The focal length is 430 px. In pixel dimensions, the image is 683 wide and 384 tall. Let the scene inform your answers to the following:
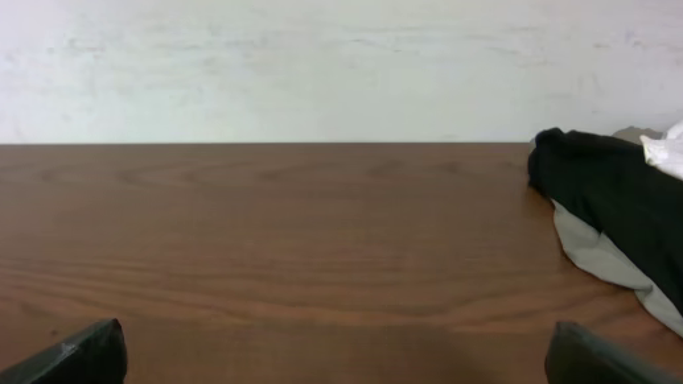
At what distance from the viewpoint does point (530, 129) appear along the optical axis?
0.582 m

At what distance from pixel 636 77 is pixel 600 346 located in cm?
58.9

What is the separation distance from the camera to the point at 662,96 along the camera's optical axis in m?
0.553

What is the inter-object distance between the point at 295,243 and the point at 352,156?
199 millimetres

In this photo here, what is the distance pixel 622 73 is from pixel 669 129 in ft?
0.294

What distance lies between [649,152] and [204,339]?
1.545 feet

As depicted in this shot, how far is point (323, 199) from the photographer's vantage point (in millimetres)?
478

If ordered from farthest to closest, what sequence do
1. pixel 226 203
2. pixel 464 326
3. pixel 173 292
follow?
pixel 226 203
pixel 173 292
pixel 464 326

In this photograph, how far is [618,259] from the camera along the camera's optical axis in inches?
14.14

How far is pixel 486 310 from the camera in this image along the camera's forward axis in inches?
12.90

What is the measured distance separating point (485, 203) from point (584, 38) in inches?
9.83

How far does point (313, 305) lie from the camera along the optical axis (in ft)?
1.108

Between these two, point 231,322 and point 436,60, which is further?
point 436,60

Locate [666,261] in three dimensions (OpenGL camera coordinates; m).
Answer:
(0.255, -0.055, -0.337)

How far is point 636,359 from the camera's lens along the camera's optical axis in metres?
0.075

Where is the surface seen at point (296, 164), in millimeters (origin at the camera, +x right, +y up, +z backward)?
(-59, 36, -558)

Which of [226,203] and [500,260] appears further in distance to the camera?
[226,203]

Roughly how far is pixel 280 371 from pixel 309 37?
0.403m

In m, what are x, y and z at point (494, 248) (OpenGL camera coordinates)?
(0.140, -0.052, -0.394)

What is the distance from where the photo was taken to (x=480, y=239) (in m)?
0.407

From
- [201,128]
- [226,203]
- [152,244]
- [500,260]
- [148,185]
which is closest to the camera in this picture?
[500,260]

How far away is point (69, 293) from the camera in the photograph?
1.165 ft

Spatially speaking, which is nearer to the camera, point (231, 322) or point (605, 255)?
point (231, 322)
